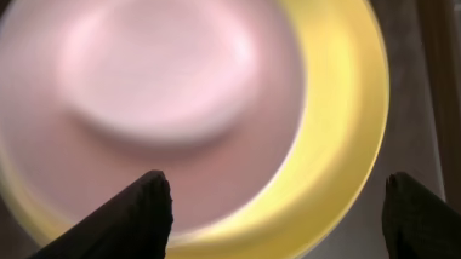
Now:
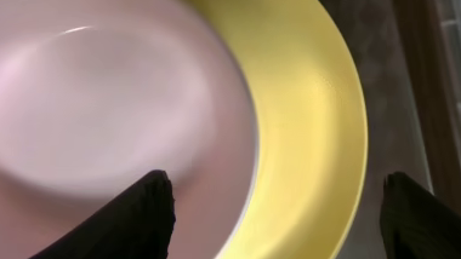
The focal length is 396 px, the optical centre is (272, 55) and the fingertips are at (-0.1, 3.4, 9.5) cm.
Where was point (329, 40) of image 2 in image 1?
[359, 14]
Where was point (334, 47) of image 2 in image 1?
[361, 20]
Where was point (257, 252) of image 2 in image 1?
[288, 194]
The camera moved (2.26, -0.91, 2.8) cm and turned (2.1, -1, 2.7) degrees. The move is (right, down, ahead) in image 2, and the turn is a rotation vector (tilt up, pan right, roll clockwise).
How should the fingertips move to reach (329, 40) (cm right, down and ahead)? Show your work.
In image 1: (359, 14)
Lens distortion: small
With the camera's turn undone = (359, 14) rotated by (-2.1, 1, -2.7) degrees = (364, 24)
Disparity in x = 364 − 329 = 35 px
Pixels from centre = 364 − 272 = 92 px
Depth = (focal length × move right − pixels from centre × move ahead) ÷ disparity = (396 × 2.26 − 92 × 2.8) ÷ 35 = (894.96 − 257.6) ÷ 35 = 637.36 ÷ 35 = 18.2 cm
Right of the camera = (x − centre x) × depth ÷ focal length = (329 − 272) × 18.2 ÷ 396 = 2.6 cm
Down from the camera = (y − centre y) × depth ÷ focal length = (40 − 55) × 18.2 ÷ 396 = -0.7 cm
Offset = (right, down, depth) − fingertips = (2.6, -0.7, 18.2) − (-0.1, 3.4, 9.5) = (2.7, -4.1, 8.7) cm
Between the fingers? no
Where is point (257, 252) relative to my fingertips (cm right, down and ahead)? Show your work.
In image 1: (288, 194)
Lens distortion: small
With the camera's turn undone = (288, 194) rotated by (-2.1, 1, -2.7) degrees = (302, 210)
Disparity in x = 302 − 257 = 45 px
Pixels from centre = 302 − 272 = 30 px
Depth = (focal length × move right − pixels from centre × move ahead) ÷ disparity = (396 × 2.26 − 30 × 2.8) ÷ 45 = (894.96 − 84) ÷ 45 = 810.96 ÷ 45 = 18.0 cm
Right of the camera = (x − centre x) × depth ÷ focal length = (257 − 272) × 18.0 ÷ 396 = -0.7 cm
Down from the camera = (y − centre y) × depth ÷ focal length = (252 − 55) × 18.0 ÷ 396 = 9.0 cm
Offset = (right, down, depth) − fingertips = (-0.7, 9.0, 18.0) − (-0.1, 3.4, 9.5) = (-0.6, 5.6, 8.5) cm
Between the fingers? no
